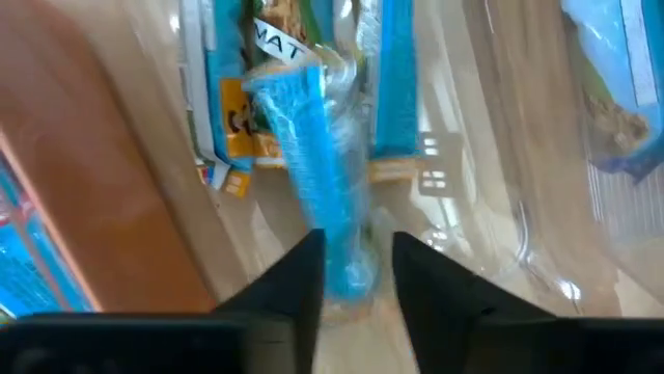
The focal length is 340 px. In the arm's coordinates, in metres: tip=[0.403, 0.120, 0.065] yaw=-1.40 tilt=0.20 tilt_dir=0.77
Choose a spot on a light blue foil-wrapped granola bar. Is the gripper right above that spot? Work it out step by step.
Light blue foil-wrapped granola bar: pixel (316, 178)
Going straight down, the gripper lands at: (367, 219)
Gap right in the picture ≈ -0.020 m
Gap up in the picture ≈ 0.020 m
Picture right, in the arm's axes = (cos(yaw), sin(yaw)) = (cos(-1.40), sin(-1.40)) = (0.170, -0.985)
Picture up, in the arm's axes = (-sin(yaw), cos(yaw)) = (0.985, 0.170)
Move = gap right · picture right + gap up · picture up = -0.020 · (0.170, -0.985) + 0.020 · (0.985, 0.170) = (0.016, 0.023) m
Goal = tip + move = (0.403, 0.120) + (0.016, 0.023) = (0.419, 0.143) m
Distance to move = √(0.016² + 0.023²) = 0.028 m
Lined up (within 0.02 m)? 0.028 ≥ 0.02, so no
